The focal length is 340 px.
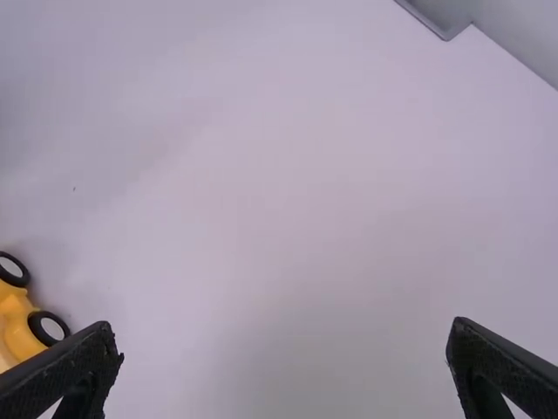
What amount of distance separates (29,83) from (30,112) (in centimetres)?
2.6

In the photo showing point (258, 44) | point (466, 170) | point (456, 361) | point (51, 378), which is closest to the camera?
point (51, 378)

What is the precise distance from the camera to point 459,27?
279 mm

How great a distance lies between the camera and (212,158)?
0.242 meters

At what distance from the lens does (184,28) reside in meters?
0.276

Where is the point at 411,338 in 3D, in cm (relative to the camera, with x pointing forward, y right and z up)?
(20.7, 8.0, -7.6)

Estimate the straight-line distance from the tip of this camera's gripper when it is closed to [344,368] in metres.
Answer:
0.128

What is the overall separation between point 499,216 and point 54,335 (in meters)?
0.289

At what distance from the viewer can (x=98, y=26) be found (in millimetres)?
277

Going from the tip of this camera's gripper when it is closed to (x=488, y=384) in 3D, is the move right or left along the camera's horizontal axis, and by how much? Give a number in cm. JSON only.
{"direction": "right", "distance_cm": 4.9}

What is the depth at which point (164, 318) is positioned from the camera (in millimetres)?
211

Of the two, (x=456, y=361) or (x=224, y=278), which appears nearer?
(x=456, y=361)

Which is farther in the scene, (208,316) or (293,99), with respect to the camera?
(293,99)

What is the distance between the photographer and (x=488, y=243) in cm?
22.5

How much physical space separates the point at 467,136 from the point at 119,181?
0.251 meters

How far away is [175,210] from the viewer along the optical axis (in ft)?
0.757

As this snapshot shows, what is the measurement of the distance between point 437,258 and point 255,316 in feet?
0.402

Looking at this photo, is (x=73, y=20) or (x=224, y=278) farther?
(x=73, y=20)

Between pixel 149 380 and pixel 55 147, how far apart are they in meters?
0.175

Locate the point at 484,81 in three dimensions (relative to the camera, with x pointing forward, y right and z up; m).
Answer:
(0.263, 0.159, 0.102)

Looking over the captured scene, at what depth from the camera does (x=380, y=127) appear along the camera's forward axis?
250 millimetres

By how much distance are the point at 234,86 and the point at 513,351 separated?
24.2cm

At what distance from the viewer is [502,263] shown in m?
0.221

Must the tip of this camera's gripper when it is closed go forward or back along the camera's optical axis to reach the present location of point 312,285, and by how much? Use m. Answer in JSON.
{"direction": "forward", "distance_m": 0.122}

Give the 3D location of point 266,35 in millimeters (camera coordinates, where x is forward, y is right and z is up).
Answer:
(275, -11, 144)

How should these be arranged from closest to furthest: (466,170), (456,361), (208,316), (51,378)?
(51,378), (456,361), (208,316), (466,170)

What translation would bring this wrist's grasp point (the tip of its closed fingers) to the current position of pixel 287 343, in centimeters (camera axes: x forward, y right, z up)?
(11.2, 0.4, -4.4)
